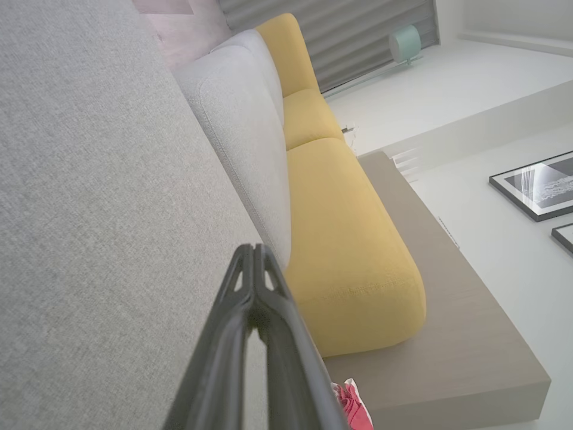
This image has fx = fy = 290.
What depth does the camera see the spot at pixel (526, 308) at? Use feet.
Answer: Approx. 3.9 ft
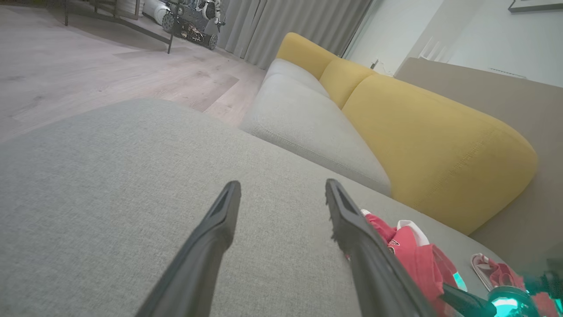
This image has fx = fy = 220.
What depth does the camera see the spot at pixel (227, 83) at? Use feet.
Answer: Approx. 6.6 ft
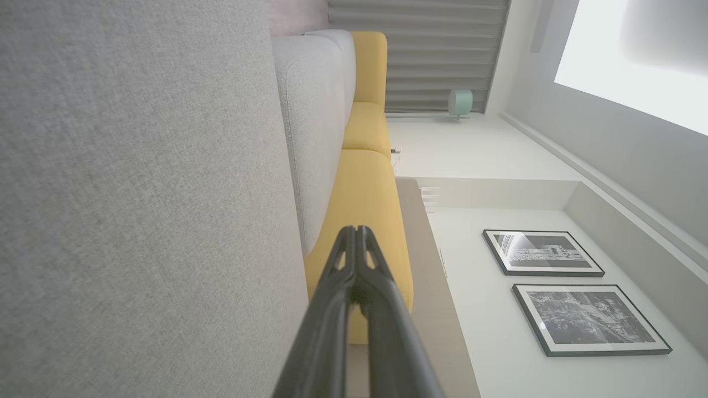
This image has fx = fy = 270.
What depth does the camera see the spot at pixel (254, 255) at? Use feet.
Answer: Approx. 0.9 ft
